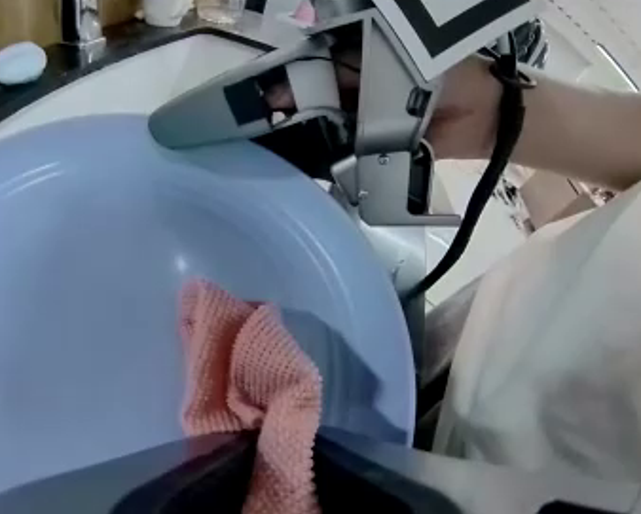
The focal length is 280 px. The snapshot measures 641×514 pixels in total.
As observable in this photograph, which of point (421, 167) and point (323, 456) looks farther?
point (421, 167)

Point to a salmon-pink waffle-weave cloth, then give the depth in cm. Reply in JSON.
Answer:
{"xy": [256, 412], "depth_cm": 9.6}

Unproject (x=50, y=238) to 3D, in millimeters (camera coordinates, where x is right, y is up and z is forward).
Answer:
(-143, 15, 114)

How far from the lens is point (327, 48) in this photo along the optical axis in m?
0.11

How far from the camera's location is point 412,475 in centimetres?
6.3

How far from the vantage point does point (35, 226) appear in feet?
0.36

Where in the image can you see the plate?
[29, 353]

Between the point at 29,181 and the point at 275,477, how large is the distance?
18.8cm

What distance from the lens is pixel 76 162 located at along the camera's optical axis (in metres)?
0.12

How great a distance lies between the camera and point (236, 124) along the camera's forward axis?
130mm

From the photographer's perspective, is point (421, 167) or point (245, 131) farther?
point (421, 167)

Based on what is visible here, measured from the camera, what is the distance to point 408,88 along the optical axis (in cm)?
10.2

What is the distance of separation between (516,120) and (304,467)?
0.18 meters

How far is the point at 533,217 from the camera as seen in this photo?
106.16 inches

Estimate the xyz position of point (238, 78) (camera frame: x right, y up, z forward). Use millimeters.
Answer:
(-35, 82, 117)

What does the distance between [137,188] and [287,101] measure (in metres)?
0.10

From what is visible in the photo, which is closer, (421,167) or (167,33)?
(421,167)

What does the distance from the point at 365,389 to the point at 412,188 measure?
4.31 inches

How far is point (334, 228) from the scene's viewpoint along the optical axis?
0.15 m
